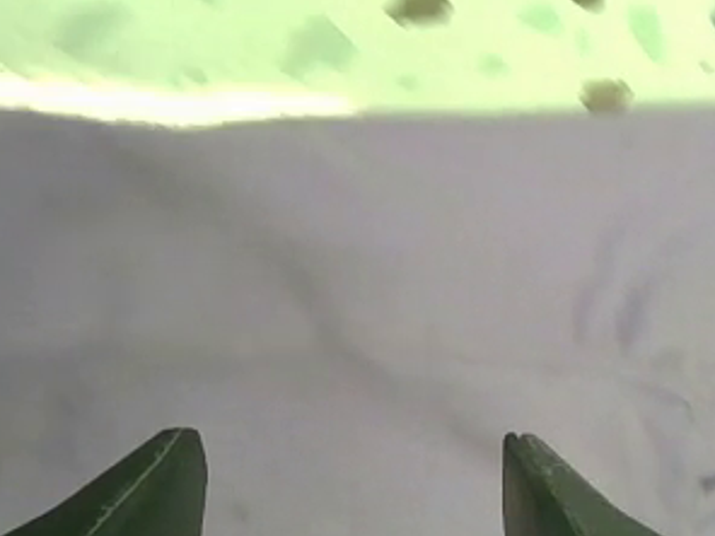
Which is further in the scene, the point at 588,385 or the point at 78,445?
the point at 588,385

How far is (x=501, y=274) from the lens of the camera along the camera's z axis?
289 mm

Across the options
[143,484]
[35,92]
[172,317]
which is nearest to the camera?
[143,484]

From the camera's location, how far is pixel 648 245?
320mm

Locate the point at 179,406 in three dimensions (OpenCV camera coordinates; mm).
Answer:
(-45, 36, 242)

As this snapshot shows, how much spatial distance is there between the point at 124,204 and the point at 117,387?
45mm

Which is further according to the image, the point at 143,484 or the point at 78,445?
the point at 78,445

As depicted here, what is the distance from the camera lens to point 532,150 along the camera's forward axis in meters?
0.289

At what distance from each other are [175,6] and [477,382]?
14.2cm

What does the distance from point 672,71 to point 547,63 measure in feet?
0.188

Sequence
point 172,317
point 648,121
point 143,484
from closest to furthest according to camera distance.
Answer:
point 143,484
point 172,317
point 648,121

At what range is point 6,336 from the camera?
0.218 metres

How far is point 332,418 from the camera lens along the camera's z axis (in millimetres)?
266

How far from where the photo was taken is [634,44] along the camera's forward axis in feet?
1.007

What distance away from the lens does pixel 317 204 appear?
0.255m

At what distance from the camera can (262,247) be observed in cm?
24.8

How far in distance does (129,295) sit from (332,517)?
90 mm

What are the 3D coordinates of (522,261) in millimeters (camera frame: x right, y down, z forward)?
(52, -2, 293)

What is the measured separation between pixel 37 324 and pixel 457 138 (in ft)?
0.417

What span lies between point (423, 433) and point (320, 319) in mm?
52

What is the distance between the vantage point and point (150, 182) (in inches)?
9.08

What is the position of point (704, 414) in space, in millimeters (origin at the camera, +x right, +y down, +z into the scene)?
(132, 56, 350)

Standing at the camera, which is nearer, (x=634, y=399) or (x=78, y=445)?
(x=78, y=445)
